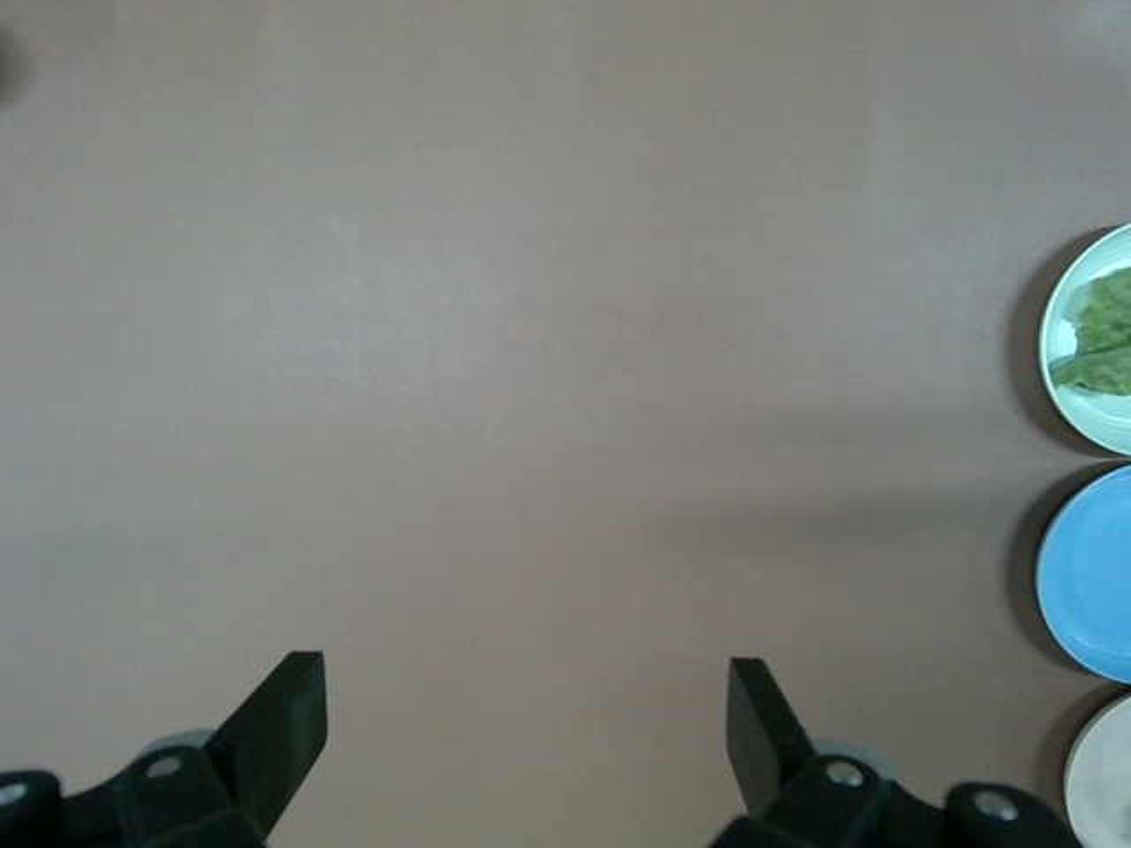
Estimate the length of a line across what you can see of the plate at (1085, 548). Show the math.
Actual size ≈ 15.9 cm
Edges: (1084, 488), (1084, 665)
Apparent size = 665 − 488 = 177 px
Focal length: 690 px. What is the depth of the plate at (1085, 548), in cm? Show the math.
Distance from the camera = focal length × actual size / apparent size = 690 × 15.9 / 177 = 62.0 cm
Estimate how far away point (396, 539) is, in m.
0.625
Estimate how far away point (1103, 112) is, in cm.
56.9
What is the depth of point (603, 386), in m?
0.606
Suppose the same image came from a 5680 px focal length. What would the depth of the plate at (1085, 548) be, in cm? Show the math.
Distance from the camera = focal length × actual size / apparent size = 5680 × 15.9 / 177 = 510.2 cm
